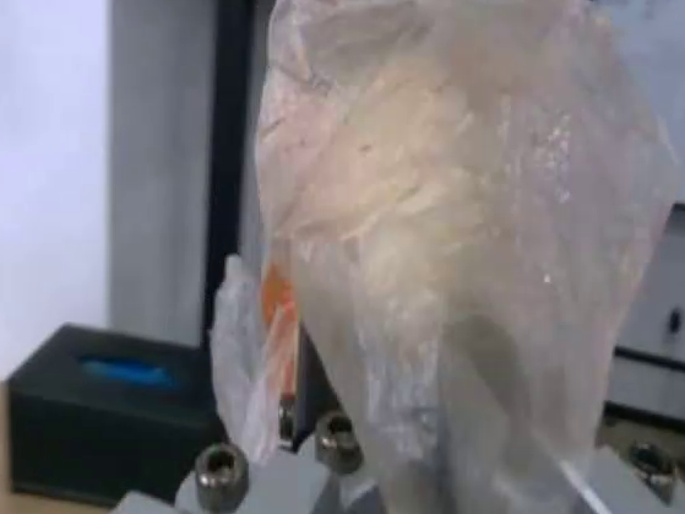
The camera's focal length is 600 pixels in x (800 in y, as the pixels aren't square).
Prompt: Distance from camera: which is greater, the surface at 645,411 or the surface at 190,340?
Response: The surface at 645,411 is the more distant one.

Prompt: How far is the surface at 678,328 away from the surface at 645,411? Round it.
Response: Approximately 0.34 m.

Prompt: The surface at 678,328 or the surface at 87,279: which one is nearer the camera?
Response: The closer one is the surface at 87,279.

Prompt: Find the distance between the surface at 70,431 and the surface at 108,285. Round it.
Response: I'd say 0.17 m.

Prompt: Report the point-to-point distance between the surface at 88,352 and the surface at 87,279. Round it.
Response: approx 0.10 m

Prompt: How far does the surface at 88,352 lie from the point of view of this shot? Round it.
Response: Estimated at 0.64 m.

